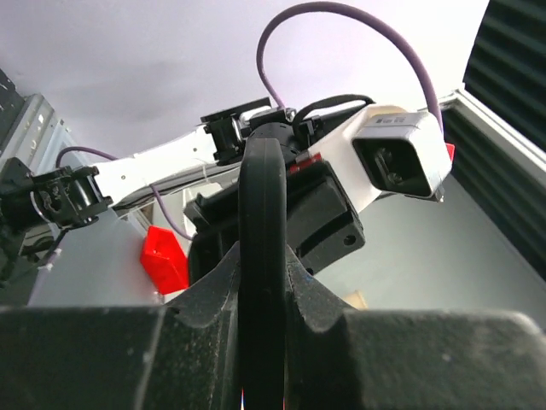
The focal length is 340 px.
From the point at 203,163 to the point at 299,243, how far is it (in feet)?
1.289

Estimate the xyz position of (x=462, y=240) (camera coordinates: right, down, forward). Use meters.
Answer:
(1.695, 0.282, 2.863)

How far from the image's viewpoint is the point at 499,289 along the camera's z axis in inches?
101.77

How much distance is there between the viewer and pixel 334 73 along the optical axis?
0.747m

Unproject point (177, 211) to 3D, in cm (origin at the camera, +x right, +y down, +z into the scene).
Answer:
(-29.7, 1.2, 111.8)

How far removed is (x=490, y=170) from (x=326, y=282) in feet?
5.694

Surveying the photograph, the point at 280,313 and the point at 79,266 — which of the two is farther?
the point at 79,266

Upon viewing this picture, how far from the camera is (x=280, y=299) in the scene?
0.281 ft

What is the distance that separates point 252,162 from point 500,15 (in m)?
3.044

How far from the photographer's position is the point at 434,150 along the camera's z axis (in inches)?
6.90

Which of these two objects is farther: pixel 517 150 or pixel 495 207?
pixel 495 207

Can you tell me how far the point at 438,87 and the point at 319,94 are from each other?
0.322 meters

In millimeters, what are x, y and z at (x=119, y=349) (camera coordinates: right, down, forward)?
(-14, 13, 31)

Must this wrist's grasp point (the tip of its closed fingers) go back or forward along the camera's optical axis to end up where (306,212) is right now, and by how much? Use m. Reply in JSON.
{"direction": "forward", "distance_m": 0.035}

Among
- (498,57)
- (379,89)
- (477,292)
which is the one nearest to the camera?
(379,89)

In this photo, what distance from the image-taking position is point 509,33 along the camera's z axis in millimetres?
2254

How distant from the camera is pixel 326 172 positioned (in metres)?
0.187

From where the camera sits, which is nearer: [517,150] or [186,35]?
[186,35]

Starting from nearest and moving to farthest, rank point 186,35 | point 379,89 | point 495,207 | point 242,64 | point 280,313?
1. point 280,313
2. point 186,35
3. point 242,64
4. point 379,89
5. point 495,207

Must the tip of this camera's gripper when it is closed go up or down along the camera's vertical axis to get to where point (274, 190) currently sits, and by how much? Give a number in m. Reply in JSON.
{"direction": "up", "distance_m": 0.023}

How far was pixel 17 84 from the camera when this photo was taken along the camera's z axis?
0.618 m

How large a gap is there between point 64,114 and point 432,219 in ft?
10.009

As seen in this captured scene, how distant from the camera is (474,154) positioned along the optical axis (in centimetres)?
294.1

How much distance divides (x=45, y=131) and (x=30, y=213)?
0.837 ft

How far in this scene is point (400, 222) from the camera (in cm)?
306.7

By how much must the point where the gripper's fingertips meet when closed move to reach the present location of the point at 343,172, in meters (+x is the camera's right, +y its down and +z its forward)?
(0.049, -0.040, 0.057)

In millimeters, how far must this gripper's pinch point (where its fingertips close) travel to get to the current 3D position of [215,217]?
80
